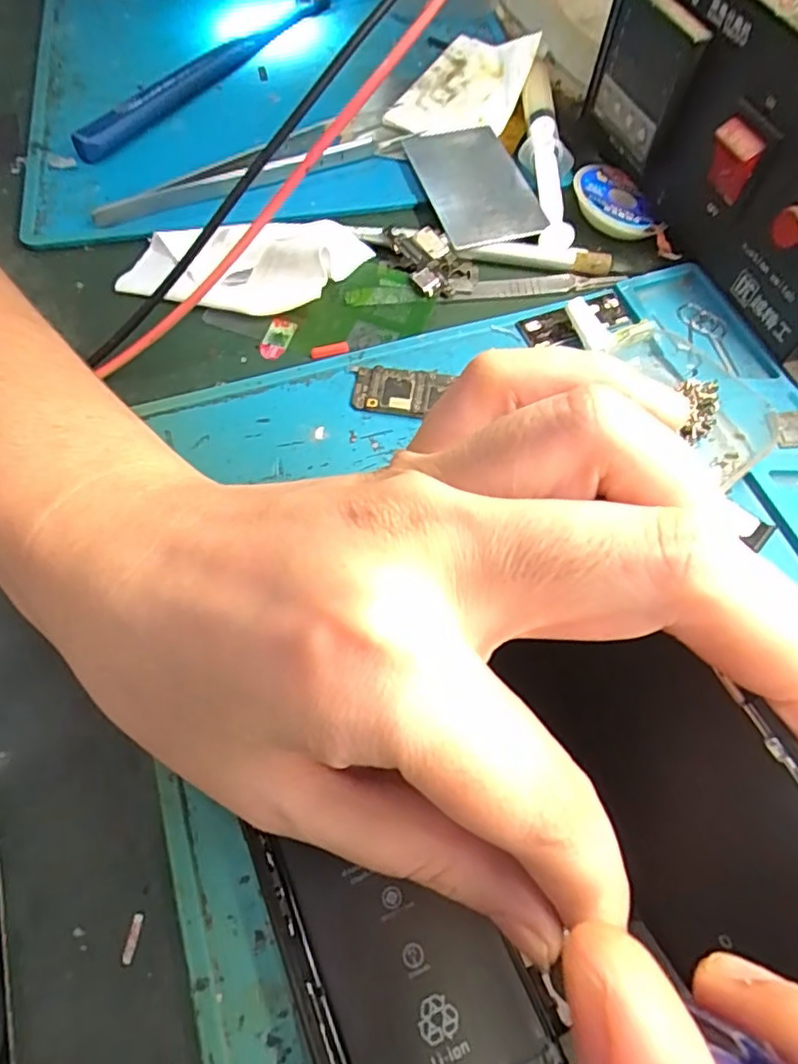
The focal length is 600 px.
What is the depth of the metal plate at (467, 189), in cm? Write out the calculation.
Endpoints: (403, 142), (546, 226)
True size ≈ 7.5 cm
Apparent size = √((546 − 403)² + (226 − 142)²) = 166 px
Distance from the camera = focal length × true size / apparent size = 600 × 7.5 / 166 = 27.1 cm
